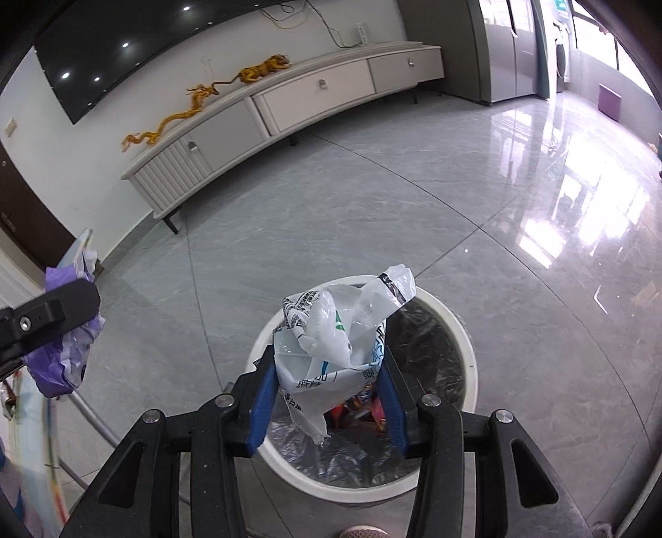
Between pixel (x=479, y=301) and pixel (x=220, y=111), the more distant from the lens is pixel (x=220, y=111).
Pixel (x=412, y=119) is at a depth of 1041 millimetres.
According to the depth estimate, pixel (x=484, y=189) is 680 millimetres from the camera.
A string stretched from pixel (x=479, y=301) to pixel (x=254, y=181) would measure 1012 millimetres.
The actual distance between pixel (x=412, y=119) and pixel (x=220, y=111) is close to 916 millimetres.
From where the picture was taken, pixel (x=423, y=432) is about 66 millimetres away.
